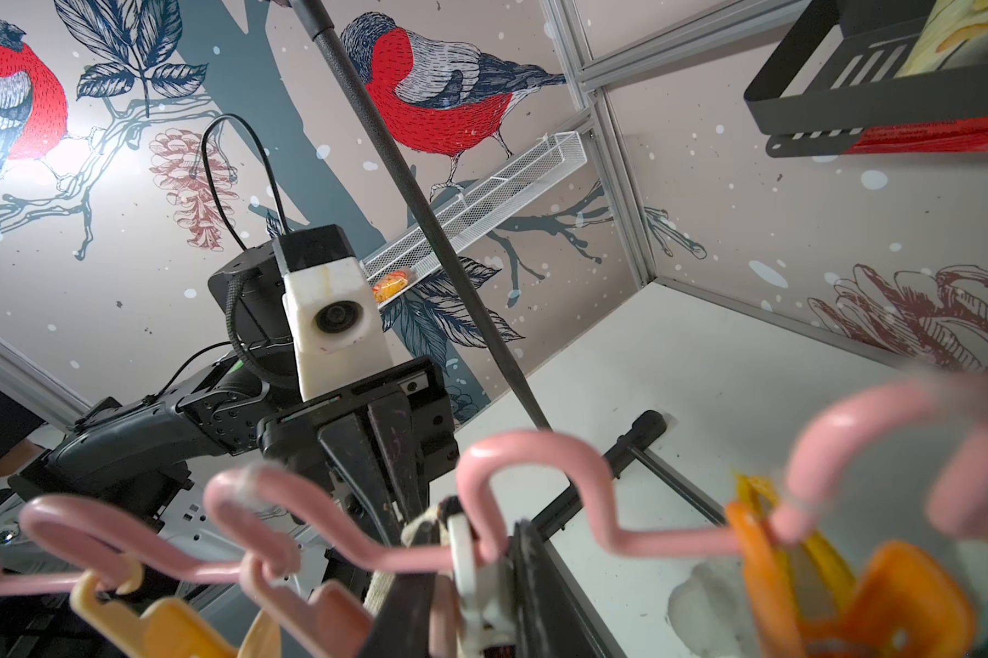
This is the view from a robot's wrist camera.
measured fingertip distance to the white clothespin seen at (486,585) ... 0.018 m
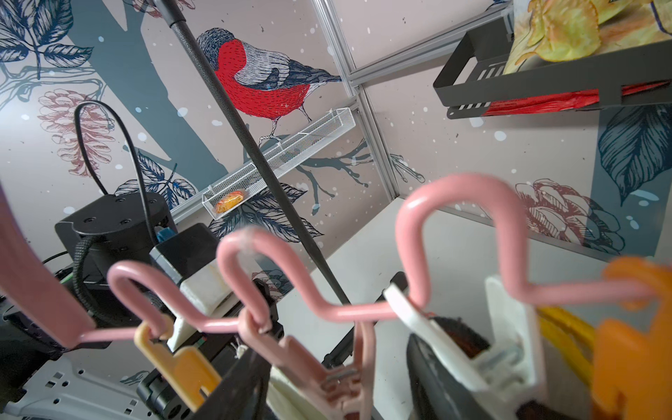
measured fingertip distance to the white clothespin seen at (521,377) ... 0.060 m
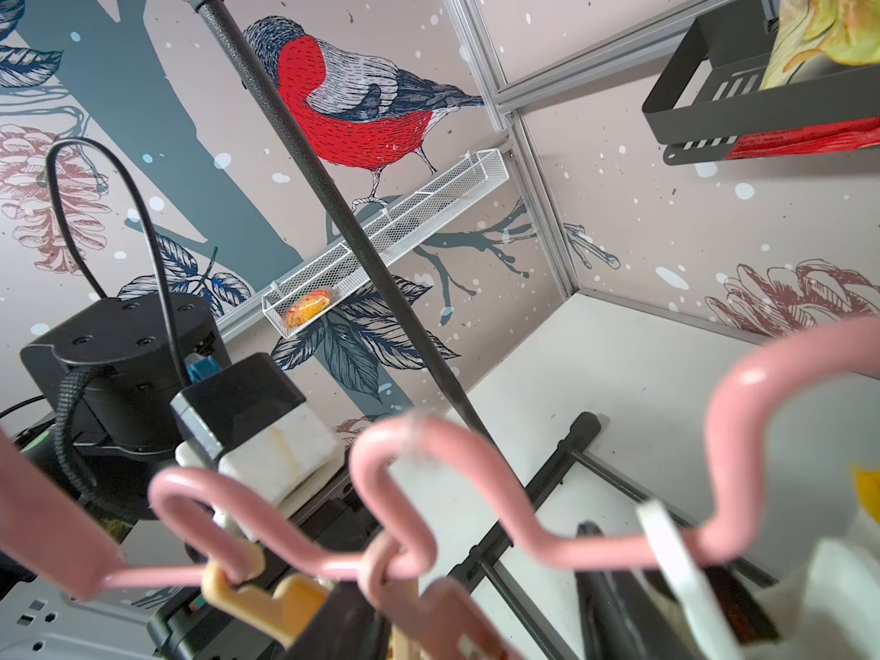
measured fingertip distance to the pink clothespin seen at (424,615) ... 0.021 m
